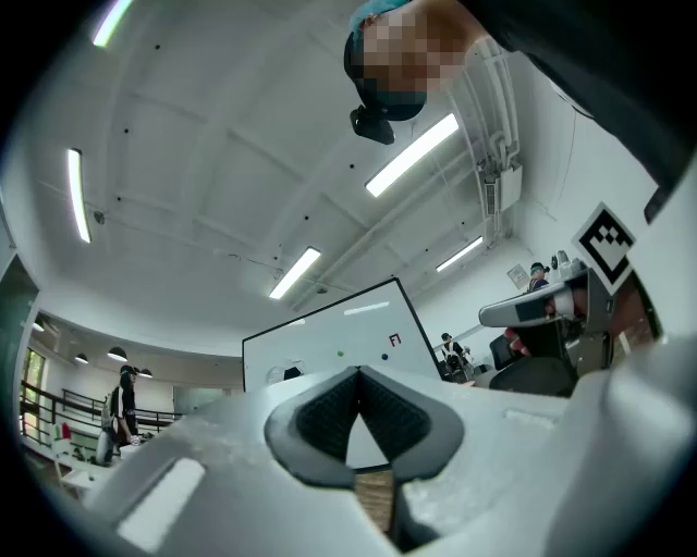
Operator: How far does the spot at (354,197) sit from the board at (338,349)? A rough figure will do.
Robot: 2.4 m.
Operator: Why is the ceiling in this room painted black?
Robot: It isn't black; the ceiling is white.
Operator: Estimate the camera's range to the spot at (417,209). A rough figure will do.
Robot: 2.5 m.
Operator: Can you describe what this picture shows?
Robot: A wide, fisheye view of a bright white room with a dark gripper in front, a whiteboard behind it, a person in a cap leaning in from above, and a few other people in the background.
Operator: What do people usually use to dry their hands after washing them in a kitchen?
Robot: A towel or paper towel
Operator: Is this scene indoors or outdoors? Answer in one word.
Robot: Indoors
Operator: Let me know the depth of the board at (338,349). A rough figure will do.
Robot: 0.8 m.
